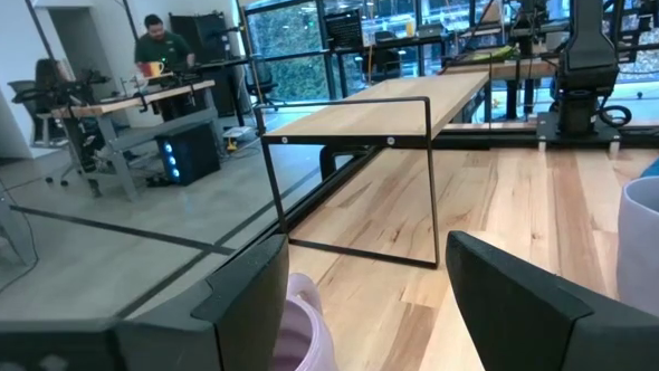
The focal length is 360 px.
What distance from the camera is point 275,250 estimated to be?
0.303 feet

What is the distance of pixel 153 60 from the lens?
132.18 inches

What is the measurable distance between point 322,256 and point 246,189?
274.5cm

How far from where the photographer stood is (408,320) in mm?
323

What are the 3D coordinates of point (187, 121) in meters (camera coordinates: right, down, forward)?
(-1.369, -0.617, 3.486)

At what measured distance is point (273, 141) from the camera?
16.82 inches

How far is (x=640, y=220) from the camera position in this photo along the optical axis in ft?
0.853

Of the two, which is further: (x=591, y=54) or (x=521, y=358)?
(x=591, y=54)

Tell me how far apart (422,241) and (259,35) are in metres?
4.246

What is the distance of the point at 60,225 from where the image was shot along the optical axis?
2950 mm

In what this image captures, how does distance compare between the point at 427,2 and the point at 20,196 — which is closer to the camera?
the point at 427,2

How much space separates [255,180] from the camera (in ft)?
10.731

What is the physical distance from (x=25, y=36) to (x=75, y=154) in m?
1.769

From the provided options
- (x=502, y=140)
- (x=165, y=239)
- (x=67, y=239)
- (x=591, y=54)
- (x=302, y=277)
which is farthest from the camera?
(x=67, y=239)

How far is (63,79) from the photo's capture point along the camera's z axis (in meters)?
3.039

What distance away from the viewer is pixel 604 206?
17.70 inches

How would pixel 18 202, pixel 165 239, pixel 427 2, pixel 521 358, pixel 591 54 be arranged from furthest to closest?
pixel 18 202, pixel 427 2, pixel 165 239, pixel 591 54, pixel 521 358

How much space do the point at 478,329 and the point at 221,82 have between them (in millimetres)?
4485

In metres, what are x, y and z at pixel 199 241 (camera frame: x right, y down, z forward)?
(-0.848, 0.368, 2.362)

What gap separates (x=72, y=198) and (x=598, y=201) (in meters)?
4.218

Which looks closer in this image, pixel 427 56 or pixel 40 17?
pixel 427 56

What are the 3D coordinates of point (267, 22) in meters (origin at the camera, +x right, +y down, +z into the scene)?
(-0.698, -1.831, 4.076)

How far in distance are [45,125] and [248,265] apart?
14.766ft
